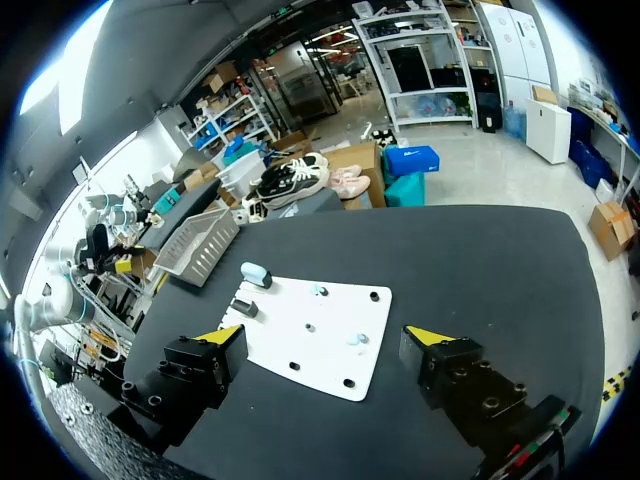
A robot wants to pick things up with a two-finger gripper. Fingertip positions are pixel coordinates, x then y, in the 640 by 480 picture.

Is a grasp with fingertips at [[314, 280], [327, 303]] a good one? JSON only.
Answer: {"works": true}

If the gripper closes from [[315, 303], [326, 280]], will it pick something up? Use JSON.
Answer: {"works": true}

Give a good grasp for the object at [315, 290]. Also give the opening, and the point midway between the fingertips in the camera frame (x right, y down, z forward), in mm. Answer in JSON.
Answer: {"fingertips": [[316, 301], [324, 282]], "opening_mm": 35, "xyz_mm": [-5, 63, 322]}

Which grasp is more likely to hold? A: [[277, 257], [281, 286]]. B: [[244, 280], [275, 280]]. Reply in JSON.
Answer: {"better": "B", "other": "misses"}

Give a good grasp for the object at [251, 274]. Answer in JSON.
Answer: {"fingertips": [[251, 288], [267, 268]]}

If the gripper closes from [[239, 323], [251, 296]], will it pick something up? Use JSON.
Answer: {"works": true}

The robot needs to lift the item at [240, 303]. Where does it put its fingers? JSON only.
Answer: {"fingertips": [[243, 323], [253, 297]]}

